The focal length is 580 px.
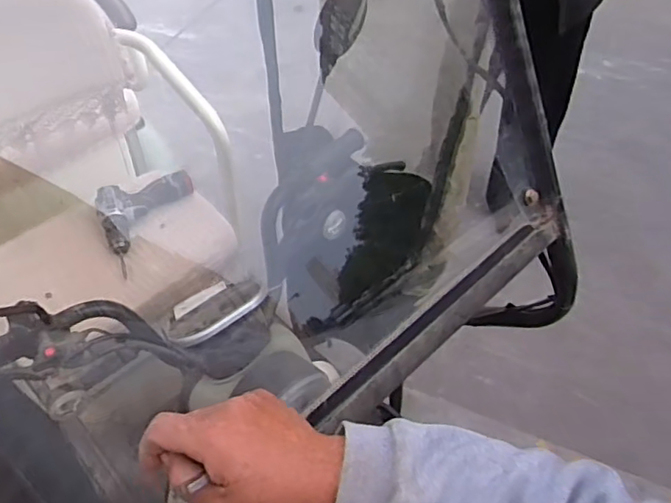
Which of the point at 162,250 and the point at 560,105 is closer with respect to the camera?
the point at 162,250

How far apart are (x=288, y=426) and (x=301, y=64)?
69.1cm

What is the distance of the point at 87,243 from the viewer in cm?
119.3

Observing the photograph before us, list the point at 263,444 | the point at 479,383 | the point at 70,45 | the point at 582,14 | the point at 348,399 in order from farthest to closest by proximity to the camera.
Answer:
the point at 479,383 > the point at 582,14 > the point at 70,45 > the point at 348,399 > the point at 263,444

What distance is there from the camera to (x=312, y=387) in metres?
0.799

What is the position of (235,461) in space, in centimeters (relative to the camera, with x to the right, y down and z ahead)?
(-6.2, 13.1, 35.9)

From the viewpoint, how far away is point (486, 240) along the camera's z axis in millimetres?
845

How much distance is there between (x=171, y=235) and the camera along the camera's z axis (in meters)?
1.250

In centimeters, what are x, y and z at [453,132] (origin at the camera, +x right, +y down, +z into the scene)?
(15.1, -15.2, 73.9)

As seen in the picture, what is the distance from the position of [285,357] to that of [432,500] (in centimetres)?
50.6

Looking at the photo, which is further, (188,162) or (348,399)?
(188,162)

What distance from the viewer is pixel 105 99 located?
125.3 cm

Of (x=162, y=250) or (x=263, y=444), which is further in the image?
(x=162, y=250)

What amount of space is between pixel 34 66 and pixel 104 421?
0.727 metres

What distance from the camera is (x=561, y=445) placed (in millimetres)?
1818

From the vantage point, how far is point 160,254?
120.7 centimetres

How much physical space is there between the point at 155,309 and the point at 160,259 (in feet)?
0.396

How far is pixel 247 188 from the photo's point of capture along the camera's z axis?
2333 mm

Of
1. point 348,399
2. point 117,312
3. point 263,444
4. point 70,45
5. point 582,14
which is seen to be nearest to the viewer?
point 263,444

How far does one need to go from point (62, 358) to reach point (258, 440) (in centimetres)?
36.8

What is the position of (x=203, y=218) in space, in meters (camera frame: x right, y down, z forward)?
(-0.293, -0.073, 1.282)

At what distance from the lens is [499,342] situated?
1.878 metres

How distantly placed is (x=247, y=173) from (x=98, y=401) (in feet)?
4.246
